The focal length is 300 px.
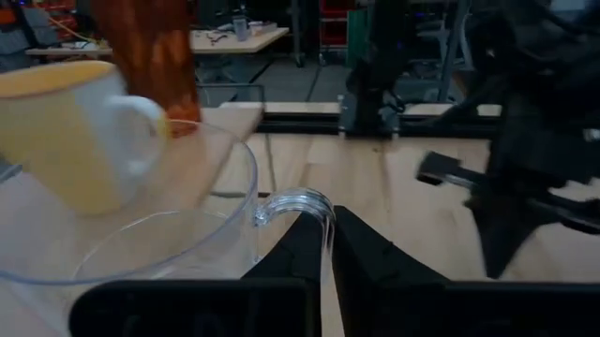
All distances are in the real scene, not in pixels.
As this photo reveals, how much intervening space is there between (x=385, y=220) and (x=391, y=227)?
0.57 inches

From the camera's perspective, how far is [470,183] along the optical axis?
30.2 cm

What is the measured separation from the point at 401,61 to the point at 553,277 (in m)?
0.39

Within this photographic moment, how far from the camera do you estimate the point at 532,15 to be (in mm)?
265

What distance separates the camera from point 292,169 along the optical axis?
0.56 metres

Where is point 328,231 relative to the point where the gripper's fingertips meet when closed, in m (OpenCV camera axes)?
(-0.002, -0.001, -0.015)

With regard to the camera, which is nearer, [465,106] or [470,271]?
[470,271]

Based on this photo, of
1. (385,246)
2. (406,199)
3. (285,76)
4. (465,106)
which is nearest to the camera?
(385,246)

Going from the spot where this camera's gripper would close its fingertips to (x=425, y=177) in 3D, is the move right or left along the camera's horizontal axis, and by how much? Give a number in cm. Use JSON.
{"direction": "right", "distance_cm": 11.5}

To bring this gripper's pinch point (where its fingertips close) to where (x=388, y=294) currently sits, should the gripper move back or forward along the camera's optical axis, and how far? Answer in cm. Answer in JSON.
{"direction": "back", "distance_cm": 5.5}

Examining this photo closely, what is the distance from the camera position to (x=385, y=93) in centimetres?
60.2

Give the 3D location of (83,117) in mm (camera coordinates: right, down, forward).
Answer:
(-141, -35, 194)

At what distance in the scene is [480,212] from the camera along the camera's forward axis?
296mm

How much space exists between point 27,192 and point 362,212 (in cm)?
38.7

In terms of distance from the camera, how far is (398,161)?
560 millimetres

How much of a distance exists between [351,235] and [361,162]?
1.625ft

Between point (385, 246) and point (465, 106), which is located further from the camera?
point (465, 106)

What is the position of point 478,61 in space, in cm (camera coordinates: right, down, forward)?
(18.1, -11.4, 31.0)

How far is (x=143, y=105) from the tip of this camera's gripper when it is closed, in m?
0.17

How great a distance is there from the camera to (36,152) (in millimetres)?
192

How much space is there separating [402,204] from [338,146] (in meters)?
0.20

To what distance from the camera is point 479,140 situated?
0.60 meters

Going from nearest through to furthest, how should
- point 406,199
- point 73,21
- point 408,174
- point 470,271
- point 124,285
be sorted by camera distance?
point 124,285 < point 470,271 < point 406,199 < point 408,174 < point 73,21

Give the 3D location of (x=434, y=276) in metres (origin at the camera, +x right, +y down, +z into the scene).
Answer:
(0.027, 0.021, 0.061)

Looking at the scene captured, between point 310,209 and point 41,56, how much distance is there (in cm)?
320.1

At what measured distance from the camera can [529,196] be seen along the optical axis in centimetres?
27.6

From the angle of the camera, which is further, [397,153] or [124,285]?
[397,153]
